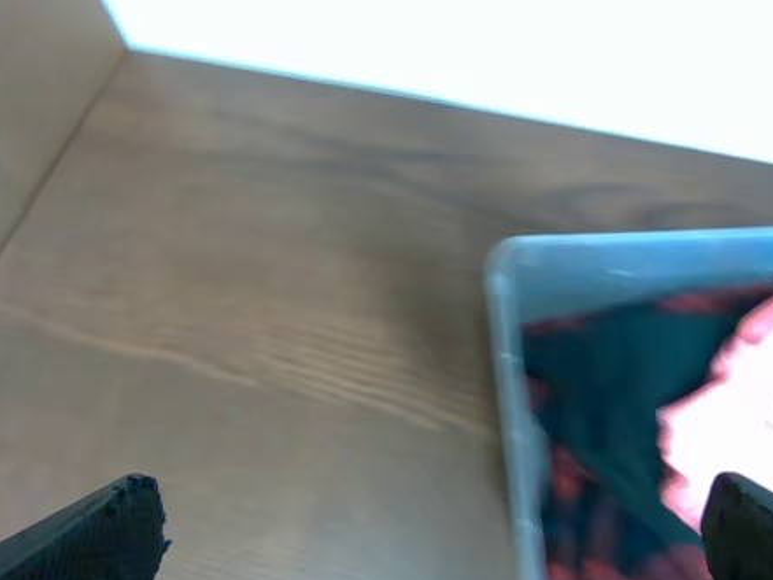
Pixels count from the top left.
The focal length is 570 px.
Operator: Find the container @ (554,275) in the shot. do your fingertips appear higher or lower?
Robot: lower
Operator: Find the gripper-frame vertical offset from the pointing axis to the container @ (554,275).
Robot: down 9.6 cm
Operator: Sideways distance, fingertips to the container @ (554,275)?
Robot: right 9.9 cm
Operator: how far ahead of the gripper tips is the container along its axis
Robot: approx. 31.7 cm
